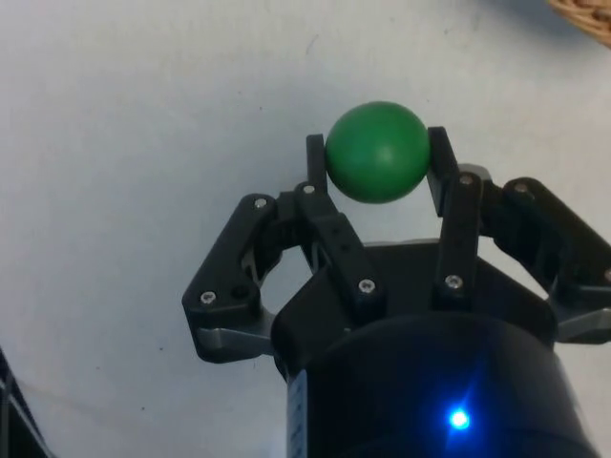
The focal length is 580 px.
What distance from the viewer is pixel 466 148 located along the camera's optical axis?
391 mm

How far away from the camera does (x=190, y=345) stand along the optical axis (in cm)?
51.8

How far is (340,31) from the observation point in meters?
0.357

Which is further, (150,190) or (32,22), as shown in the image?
(150,190)

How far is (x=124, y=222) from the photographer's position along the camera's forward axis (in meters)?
0.450

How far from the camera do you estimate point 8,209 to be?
0.453 metres

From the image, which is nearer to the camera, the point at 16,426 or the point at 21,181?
the point at 21,181

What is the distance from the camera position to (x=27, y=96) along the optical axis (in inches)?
15.75

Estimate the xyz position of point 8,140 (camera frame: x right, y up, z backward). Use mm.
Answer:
(-214, 71, -420)

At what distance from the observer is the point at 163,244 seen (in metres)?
0.459

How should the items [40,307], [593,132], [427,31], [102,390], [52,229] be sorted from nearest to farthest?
[427,31] < [593,132] < [52,229] < [40,307] < [102,390]

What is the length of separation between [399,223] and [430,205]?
1.02 inches

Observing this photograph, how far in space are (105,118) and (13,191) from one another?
0.338 feet

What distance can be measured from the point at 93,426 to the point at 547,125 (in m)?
0.501

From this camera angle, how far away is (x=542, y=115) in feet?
1.229

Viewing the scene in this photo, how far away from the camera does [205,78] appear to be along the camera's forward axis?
1.252ft

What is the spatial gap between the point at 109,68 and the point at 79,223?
0.132 meters

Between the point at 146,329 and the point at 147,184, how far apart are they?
147mm

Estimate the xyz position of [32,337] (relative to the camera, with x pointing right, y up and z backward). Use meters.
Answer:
(-0.247, -0.089, -0.528)

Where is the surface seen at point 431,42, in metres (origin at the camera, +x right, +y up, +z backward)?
(0.075, 0.120, -0.356)

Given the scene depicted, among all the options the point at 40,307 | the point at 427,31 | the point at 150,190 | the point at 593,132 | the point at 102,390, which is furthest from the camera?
the point at 102,390

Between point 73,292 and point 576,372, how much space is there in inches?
16.79
